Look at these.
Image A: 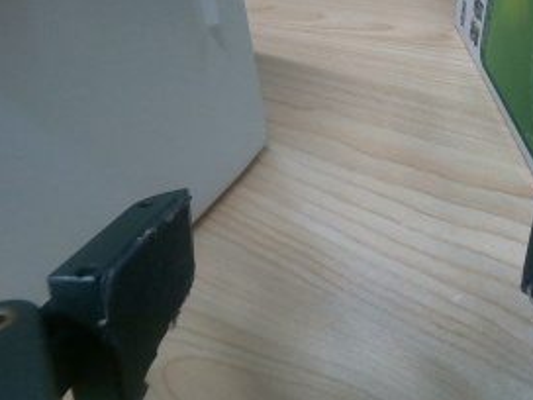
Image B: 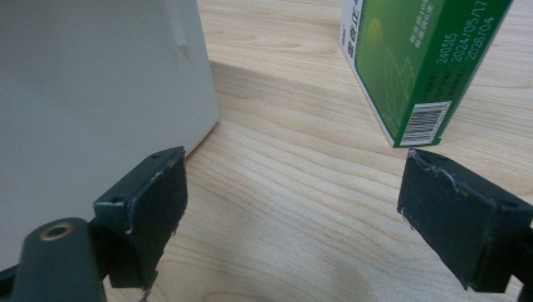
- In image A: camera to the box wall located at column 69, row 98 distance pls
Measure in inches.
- Depth: 4.2 in.
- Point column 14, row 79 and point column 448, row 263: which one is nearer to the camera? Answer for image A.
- Point column 14, row 79 is closest.
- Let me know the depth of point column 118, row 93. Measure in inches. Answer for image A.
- It's 4.5 in away.
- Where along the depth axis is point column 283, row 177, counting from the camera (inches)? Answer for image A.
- Approximately 7.1 in.
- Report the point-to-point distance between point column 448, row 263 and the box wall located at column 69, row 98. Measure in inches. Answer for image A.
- Around 4.7 in.
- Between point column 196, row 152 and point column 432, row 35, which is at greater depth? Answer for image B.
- That would be point column 196, row 152.
